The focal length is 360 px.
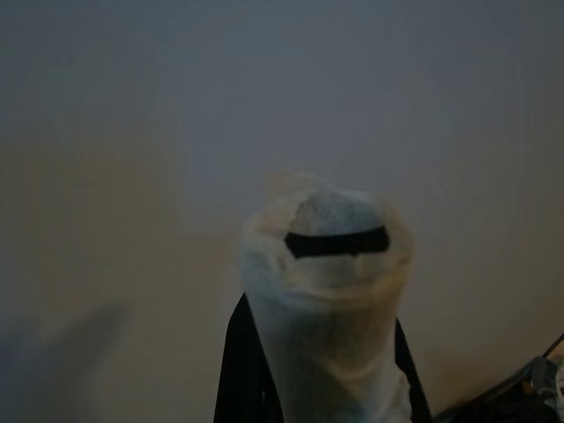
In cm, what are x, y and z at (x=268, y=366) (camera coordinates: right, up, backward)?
(-0.3, -2.9, -6.7)

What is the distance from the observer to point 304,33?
7.56 inches

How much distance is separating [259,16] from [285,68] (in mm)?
30

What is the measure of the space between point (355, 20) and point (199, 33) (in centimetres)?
8.9

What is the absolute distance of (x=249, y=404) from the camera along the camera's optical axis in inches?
2.56

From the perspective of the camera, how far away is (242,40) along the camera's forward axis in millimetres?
181

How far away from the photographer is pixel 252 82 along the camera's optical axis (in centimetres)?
19.4

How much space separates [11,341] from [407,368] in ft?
0.806

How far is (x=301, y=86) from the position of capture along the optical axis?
20.7 cm

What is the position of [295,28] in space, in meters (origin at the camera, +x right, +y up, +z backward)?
(0.005, 0.096, -0.189)

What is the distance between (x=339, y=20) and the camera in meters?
0.197

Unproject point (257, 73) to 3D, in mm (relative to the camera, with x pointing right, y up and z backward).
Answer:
(-15, 74, -193)

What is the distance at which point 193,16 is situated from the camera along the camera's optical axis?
0.545 feet

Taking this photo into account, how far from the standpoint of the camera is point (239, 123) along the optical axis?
20.3 cm

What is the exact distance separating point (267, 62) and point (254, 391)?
16.9cm

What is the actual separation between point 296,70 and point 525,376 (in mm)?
968

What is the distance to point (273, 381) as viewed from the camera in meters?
0.066

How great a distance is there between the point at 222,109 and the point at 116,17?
6.4 centimetres
